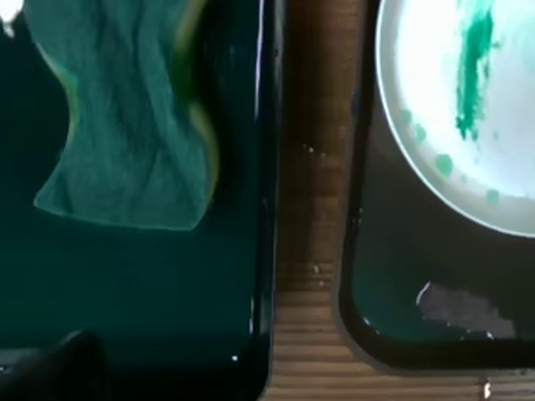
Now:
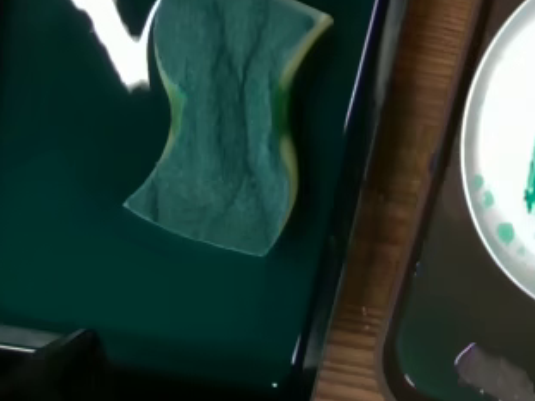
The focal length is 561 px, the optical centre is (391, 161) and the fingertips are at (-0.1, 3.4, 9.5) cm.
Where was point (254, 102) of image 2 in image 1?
[151, 71]
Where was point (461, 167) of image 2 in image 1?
[384, 105]
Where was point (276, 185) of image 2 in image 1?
[191, 154]
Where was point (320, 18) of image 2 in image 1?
out of view
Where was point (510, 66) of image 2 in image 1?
out of view
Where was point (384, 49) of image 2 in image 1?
out of view
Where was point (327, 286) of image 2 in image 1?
[266, 248]
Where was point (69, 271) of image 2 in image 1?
out of view
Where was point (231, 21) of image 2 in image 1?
out of view
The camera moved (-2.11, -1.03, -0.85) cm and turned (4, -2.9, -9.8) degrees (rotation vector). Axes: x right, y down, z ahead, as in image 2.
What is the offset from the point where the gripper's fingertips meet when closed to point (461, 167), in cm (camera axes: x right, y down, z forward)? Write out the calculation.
Same point in image 1: (384, 105)
Lens distortion: small
Corrected for the turn = (384, 105) rotated by (-4, 2.9, 9.8) degrees = (419, 146)
Parallax in x = 419 − 461 = -42 px
Pixels from centre = 419 − 391 = 28 px
Depth = (focal length × move right − pixels from centre × move ahead) ÷ parallax = (561 × (-2.11) − 28 × (-0.85)) ÷ (-42) = (-1183.71 − (-23.8)) ÷ (-42) = -1159.91 ÷ (-42) = 27.6 cm
Right of the camera = (x − centre x) × depth ÷ focal length = (461 − 391) × 27.6 ÷ 561 = 3.4 cm
Down from the camera = (y − centre y) × depth ÷ focal length = (167 − 161) × 27.6 ÷ 561 = 0.3 cm
Offset = (right, down, depth) − fingertips = (3.4, 0.3, 27.6) − (-0.1, 3.4, 9.5) = (3.5, -3.1, 18.1) cm
If I closed now, would that point be between the fingertips? no
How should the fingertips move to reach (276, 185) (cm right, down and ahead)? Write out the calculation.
Same point in image 1: (191, 154)
Lens distortion: small
Corrected for the turn = (191, 154) rotated by (-4, 2.9, 9.8) degrees = (223, 162)
Parallax in x = 223 − 276 = -53 px
Pixels from centre = 223 − 391 = -168 px
Depth = (focal length × move right − pixels from centre × move ahead) ÷ parallax = (561 × (-2.11) − (-168) × (-0.85)) ÷ (-53) = (-1183.71 − 142.8) ÷ (-53) = -1326.51 ÷ (-53) = 25.0 cm
Right of the camera = (x − centre x) × depth ÷ focal length = (276 − 391) × 25.0 ÷ 561 = -5.1 cm
Down from the camera = (y − centre y) × depth ÷ focal length = (185 − 161) × 25.0 ÷ 561 = 1.1 cm
Offset = (right, down, depth) − fingertips = (-5.1, 1.1, 25.0) − (-0.1, 3.4, 9.5) = (-5.0, -2.3, 15.5) cm
If I closed now, would that point be between the fingertips? no
